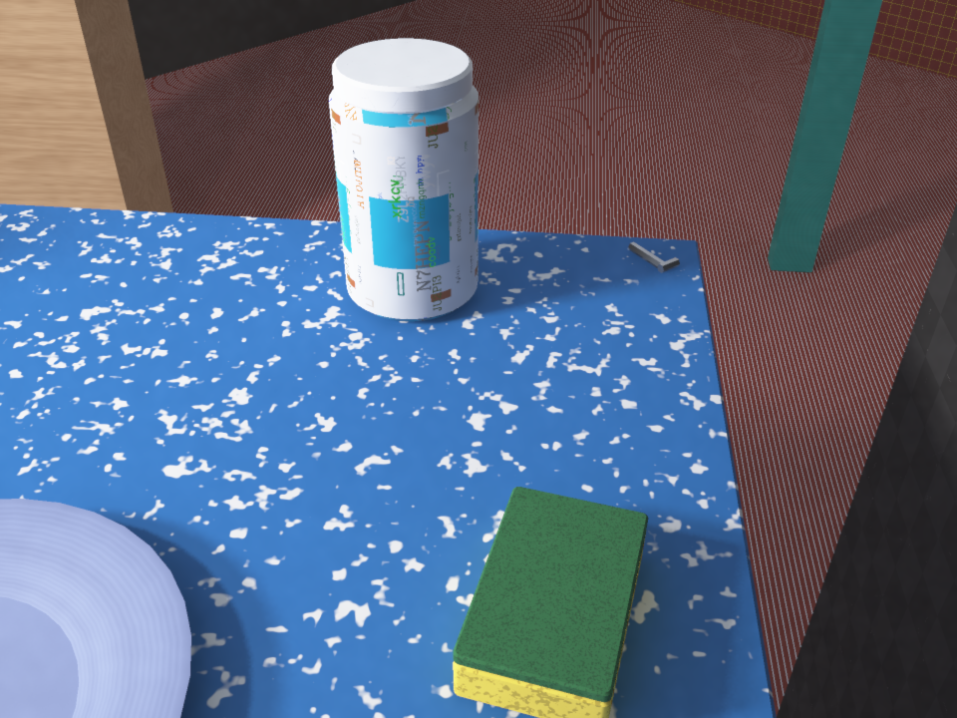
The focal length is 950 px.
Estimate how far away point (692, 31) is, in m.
3.49
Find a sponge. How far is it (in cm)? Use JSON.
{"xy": [551, 607], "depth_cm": 38.1}
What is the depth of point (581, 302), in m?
0.60
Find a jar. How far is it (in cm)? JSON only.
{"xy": [407, 176], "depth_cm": 52.0}
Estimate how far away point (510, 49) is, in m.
3.33
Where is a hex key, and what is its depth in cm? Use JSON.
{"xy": [653, 258], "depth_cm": 63.6}
